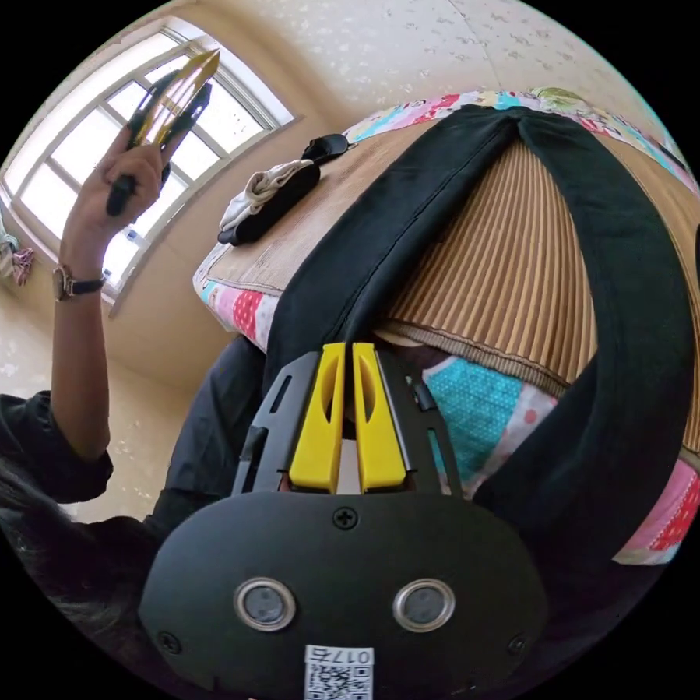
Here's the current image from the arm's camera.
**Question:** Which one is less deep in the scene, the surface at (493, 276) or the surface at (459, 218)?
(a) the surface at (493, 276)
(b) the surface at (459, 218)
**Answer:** (a)

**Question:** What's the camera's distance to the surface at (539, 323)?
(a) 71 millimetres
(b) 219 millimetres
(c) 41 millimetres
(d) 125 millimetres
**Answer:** (d)

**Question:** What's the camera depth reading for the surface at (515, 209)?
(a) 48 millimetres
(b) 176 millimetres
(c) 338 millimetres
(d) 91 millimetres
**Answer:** (b)

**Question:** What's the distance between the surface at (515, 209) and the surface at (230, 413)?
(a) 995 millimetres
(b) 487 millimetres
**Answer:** (b)

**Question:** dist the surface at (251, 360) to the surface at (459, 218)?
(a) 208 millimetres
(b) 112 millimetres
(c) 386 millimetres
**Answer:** (c)

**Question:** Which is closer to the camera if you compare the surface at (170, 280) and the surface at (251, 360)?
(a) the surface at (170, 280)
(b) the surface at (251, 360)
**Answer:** (b)

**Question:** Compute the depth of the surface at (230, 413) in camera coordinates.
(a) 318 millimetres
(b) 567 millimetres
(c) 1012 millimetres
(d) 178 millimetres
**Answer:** (a)

